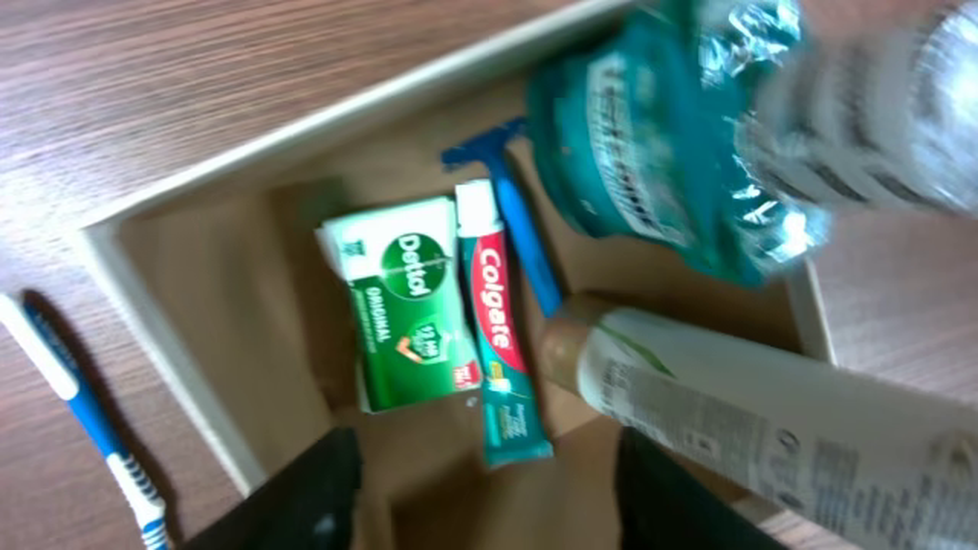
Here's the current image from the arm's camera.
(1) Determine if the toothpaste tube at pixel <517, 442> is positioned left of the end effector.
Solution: no
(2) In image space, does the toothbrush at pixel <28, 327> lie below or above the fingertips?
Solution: above
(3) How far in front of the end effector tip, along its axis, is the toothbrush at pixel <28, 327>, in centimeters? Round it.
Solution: 10
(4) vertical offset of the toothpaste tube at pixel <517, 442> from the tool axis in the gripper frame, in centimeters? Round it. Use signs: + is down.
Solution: 12
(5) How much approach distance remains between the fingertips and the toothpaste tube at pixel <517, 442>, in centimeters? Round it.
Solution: 12
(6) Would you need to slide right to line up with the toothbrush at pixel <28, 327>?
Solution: no
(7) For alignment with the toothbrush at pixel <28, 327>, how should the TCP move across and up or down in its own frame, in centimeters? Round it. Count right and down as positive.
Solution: -19, 4
